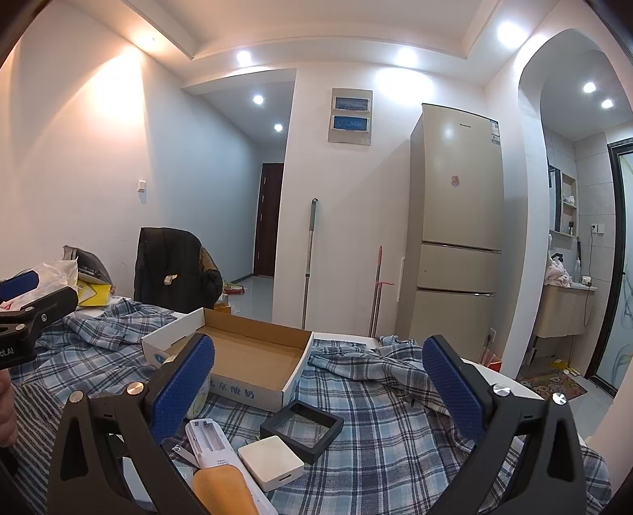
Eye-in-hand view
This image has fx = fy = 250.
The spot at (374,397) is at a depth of 0.3 m.
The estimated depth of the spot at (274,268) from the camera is 4.6 m.
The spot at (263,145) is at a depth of 4.2 m.
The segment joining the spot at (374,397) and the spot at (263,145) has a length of 4.7 m.
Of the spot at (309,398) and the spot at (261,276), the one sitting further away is the spot at (261,276).
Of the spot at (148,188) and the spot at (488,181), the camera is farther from the spot at (148,188).
